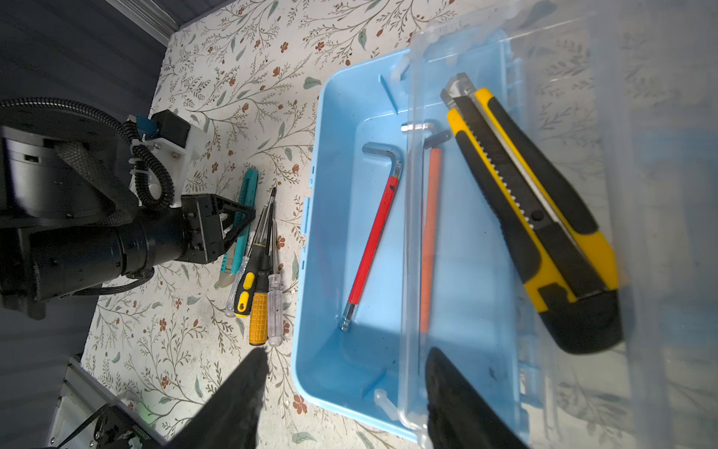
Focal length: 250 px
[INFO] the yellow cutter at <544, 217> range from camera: 5.1 inches.
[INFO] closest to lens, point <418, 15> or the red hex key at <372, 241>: The red hex key at <372, 241>.
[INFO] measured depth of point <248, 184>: 14.2 inches.
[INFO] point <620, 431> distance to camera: 6.3 inches.
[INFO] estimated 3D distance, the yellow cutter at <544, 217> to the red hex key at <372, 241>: 5.9 inches.
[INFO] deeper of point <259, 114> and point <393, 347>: Point <259, 114>.
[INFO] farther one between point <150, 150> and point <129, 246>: Point <150, 150>.
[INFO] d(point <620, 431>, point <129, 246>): 15.0 inches.
